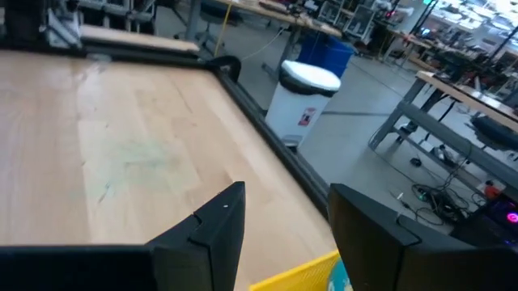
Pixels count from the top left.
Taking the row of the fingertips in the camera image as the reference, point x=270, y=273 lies below it.
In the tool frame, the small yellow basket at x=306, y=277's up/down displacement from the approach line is 6.6 in down.
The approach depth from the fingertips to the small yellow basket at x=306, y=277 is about 4.3 in.
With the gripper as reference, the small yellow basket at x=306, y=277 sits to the right.
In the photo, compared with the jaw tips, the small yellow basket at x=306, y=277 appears lower.
